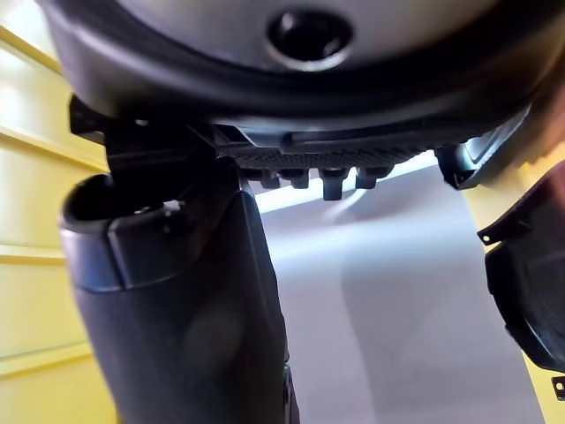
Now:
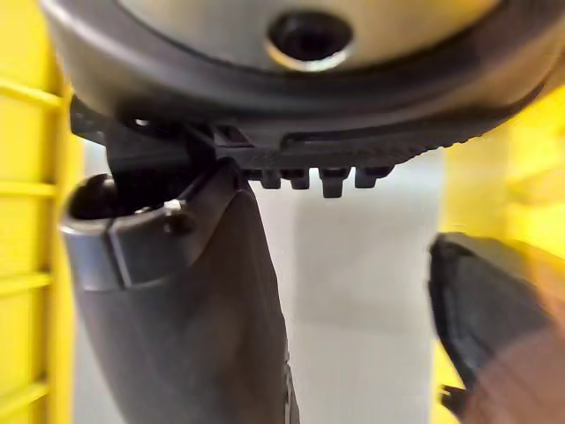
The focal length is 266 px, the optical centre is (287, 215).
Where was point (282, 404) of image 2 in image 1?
on the gripper
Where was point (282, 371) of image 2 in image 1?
on the gripper
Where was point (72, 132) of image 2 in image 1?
on the gripper
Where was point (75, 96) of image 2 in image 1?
on the gripper
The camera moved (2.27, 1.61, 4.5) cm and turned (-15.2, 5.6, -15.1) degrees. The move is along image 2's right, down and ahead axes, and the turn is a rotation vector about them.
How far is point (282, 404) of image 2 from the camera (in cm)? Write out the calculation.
Same point in image 1: it moves with the camera, so can't triangulate
Depth ≈ 8.0 cm
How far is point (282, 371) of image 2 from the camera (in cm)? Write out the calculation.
Same point in image 1: it moves with the camera, so can't triangulate
Depth ≈ 8.3 cm
